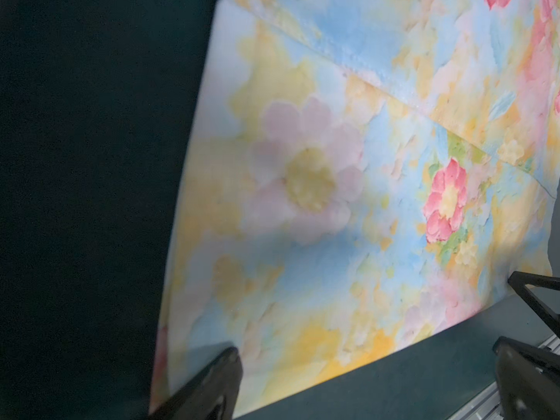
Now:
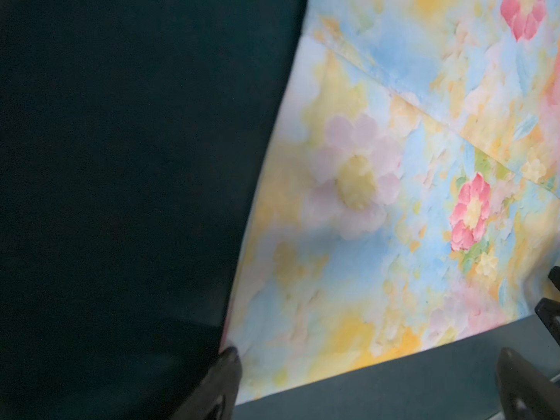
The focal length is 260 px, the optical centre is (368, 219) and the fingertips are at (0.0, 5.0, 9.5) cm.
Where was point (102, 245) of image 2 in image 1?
out of view
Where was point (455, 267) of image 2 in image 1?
[432, 260]
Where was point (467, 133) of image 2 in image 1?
[438, 115]
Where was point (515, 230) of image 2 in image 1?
[492, 215]
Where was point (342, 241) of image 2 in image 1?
[298, 247]
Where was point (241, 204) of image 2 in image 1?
[156, 219]
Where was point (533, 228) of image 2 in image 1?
[511, 211]
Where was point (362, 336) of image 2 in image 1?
[327, 345]
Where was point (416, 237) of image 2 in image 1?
[387, 233]
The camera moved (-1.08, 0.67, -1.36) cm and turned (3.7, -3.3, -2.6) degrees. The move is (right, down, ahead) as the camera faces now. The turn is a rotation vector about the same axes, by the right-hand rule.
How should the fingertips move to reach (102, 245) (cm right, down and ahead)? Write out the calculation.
In image 1: out of view, so can't triangulate
Depth by eye ~ 6.9 cm
Right of the camera = (x - centre x) * depth / focal length = (102 - 368) * 6.9 / 260 = -7.1 cm
Down from the camera = (y - centre y) * depth / focal length = (245 - 219) * 6.9 / 260 = 0.7 cm
From the fingertips = (right, down, depth) - fingertips = (-7.1, 0.7, 6.9) - (0.0, 5.0, 9.5) = (-7.1, -4.3, -2.6) cm
Between the fingers? no
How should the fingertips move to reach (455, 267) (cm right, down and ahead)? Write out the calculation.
In image 1: (432, 260)
Lens distortion: small
With the camera's turn undone = (432, 260) rotated by (-3.7, 3.3, 2.6) degrees = (447, 282)
Shift in y = 282 - 267 = 15 px
Pixels from centre = 282 - 219 = 63 px
Depth = (focal length * move down - pixels from centre * move ahead) / shift = (260 * 0.67 - 63 * (-1.36)) / 15 = (174.2 - (-85.68)) / 15 = 259.88 / 15 = 17.3 cm
Right of the camera ~ 5.8 cm
Down from the camera ~ 3.0 cm
From the fingertips = (right, down, depth) - fingertips = (5.8, 3.0, 17.3) - (0.0, 5.0, 9.5) = (5.8, -2.0, 7.8) cm
Between the fingers? no
